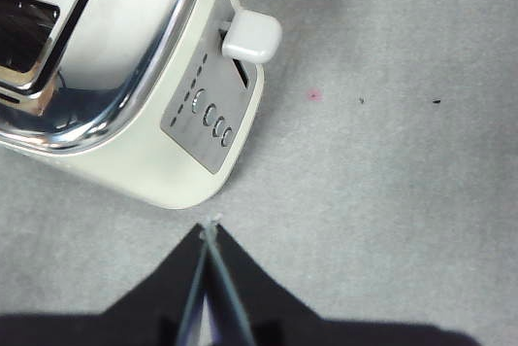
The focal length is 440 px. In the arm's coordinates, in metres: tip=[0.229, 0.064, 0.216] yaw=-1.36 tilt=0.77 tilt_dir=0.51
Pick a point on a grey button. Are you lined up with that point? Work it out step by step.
Grey button: at (219, 128)
Where the gripper would land if lowered straight down: (289, 280)
Error right in the picture ≈ -0.030 m
Error up in the picture ≈ 0.087 m
Picture right, in the arm's axes = (cos(yaw), sin(yaw)) = (cos(-1.36), sin(-1.36)) = (0.209, -0.978)
Picture up, in the arm's axes = (-sin(yaw), cos(yaw)) = (0.978, 0.209)
Move = error right · picture right + error up · picture up = -0.030 · (0.209, -0.978) + 0.087 · (0.978, 0.209) = (0.079, 0.048) m
Target = tip + move = (0.229, 0.064) + (0.079, 0.048) = (0.308, 0.112) m
Distance to move = √(0.079² + 0.048²) = 0.092 m
Lined up (within 0.02 m)? 0.092 ≥ 0.02, so no
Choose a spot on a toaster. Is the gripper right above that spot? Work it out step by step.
Toaster: at (109, 60)
Where the gripper would land if lowered straight down: (289, 280)
Error right in the picture ≈ -0.057 m
Error up in the picture ≈ 0.083 m
Picture right, in the arm's axes = (cos(yaw), sin(yaw)) = (cos(-1.36), sin(-1.36)) = (0.209, -0.978)
Picture up, in the arm's axes = (-sin(yaw), cos(yaw)) = (0.978, 0.209)
Move = error right · picture right + error up · picture up = -0.057 · (0.209, -0.978) + 0.083 · (0.978, 0.209) = (0.069, 0.073) m
Target = tip + move = (0.229, 0.064) + (0.069, 0.073) = (0.298, 0.137) m
Distance to move = √(0.069² + 0.073²) = 0.100 m
Lined up (within 0.02 m)? 0.100 ≥ 0.02, so no
